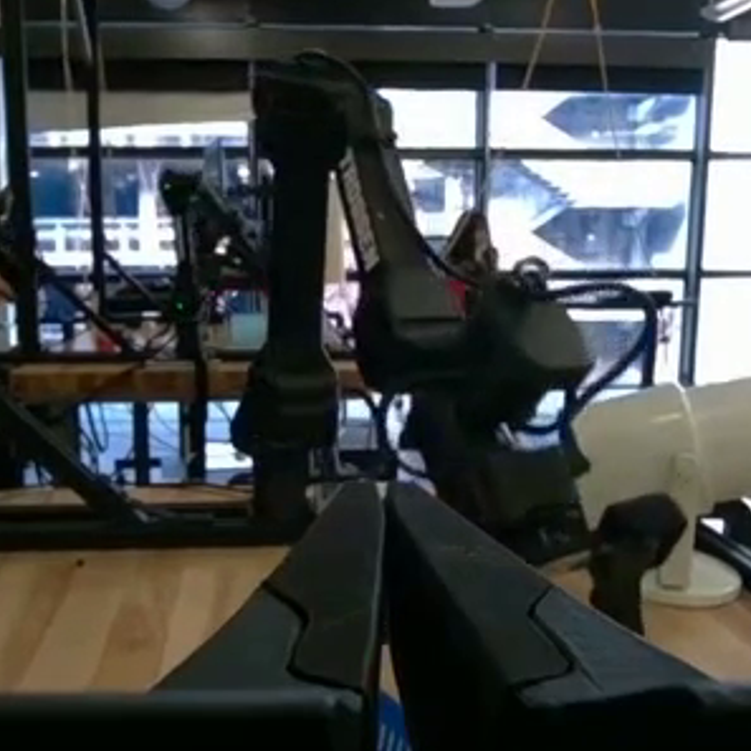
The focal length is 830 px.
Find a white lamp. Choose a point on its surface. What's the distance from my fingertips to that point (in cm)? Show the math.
Where the fingertips would meet: pixel (399, 524), depth: about 10.9 cm
White lamp: pixel (673, 441), depth: about 60.9 cm
Ahead = object depth - fingertip depth = 60.9 - 10.9 = 50.0 cm
Right of the fingertips: about 25.3 cm
Down from the fingertips: about 2.4 cm
Straight-line distance = sqrt(ahead^2 + right^2 + down^2) = sqrt(50.0^2 + 25.3^2 + 2.4^2) = 56.1 cm
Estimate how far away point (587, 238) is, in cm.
429.5
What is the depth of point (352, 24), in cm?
413.5
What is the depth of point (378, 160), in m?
0.59
